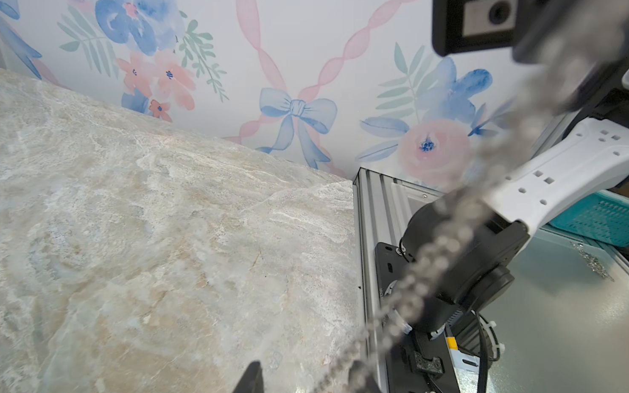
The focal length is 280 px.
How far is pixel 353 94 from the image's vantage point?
1.633ft

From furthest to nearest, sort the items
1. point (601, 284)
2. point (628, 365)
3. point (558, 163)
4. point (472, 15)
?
point (601, 284), point (628, 365), point (558, 163), point (472, 15)

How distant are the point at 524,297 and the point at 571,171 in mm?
213

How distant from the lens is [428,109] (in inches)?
19.75

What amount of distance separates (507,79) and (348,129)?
260mm

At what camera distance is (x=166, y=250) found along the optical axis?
11.85 inches

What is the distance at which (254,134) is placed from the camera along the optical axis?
551 millimetres

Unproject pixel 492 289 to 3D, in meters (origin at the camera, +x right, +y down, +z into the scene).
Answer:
(0.143, 0.070, 0.229)

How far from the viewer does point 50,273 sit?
0.813 feet

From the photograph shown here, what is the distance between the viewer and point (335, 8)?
0.43m

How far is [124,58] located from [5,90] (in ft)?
0.57

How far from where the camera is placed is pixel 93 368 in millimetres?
205

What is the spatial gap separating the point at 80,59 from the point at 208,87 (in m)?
0.23

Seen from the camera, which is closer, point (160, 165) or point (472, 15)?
point (472, 15)

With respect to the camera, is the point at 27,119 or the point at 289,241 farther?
the point at 27,119

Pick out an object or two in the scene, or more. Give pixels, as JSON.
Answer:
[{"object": "silver necklace", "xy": [431, 259]}]

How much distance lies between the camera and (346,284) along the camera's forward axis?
1.112 feet

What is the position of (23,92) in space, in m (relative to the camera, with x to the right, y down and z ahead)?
(-0.454, -0.152, 0.440)
